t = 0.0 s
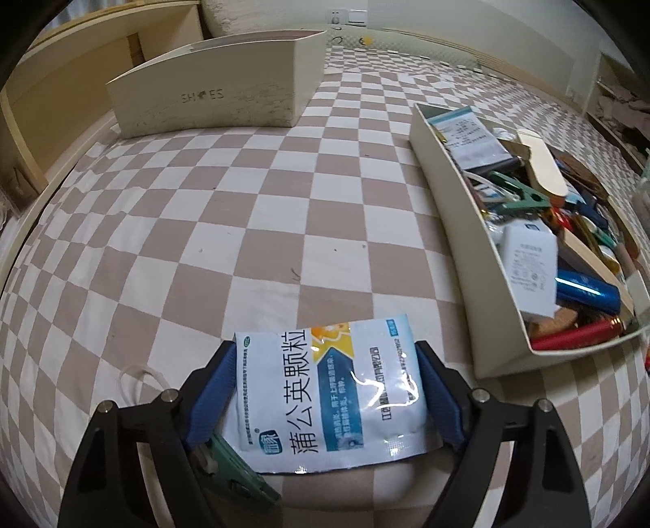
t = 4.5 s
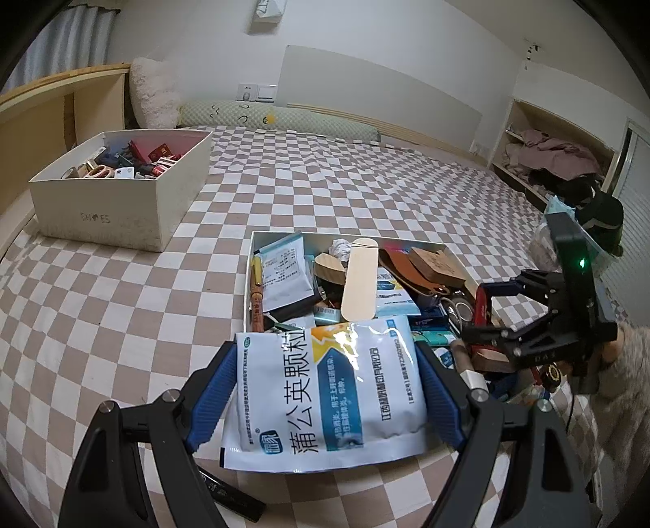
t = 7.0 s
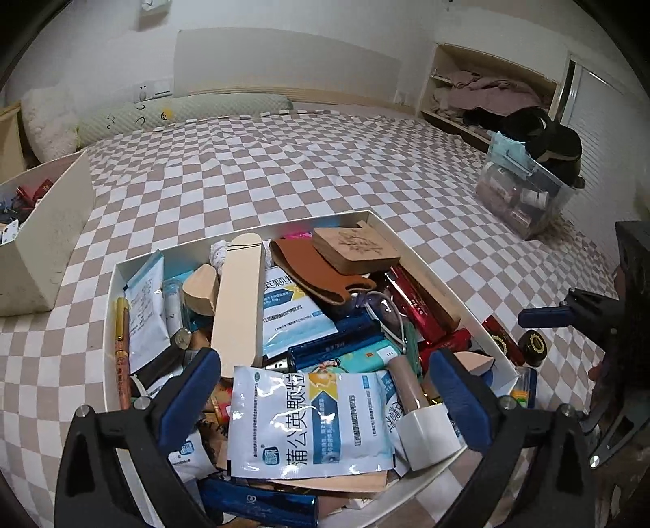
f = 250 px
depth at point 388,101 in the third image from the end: 0.318 meters
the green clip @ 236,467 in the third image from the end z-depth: 0.074 meters
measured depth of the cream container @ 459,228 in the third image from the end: 0.138 meters
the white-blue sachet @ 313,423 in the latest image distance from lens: 0.122 meters
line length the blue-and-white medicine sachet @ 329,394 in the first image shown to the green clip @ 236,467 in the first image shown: 0.051 meters
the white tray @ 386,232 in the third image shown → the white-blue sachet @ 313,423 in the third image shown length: 0.235 meters
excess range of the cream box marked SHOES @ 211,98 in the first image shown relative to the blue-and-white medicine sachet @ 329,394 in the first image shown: 0.134 meters
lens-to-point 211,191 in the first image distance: 0.180 meters
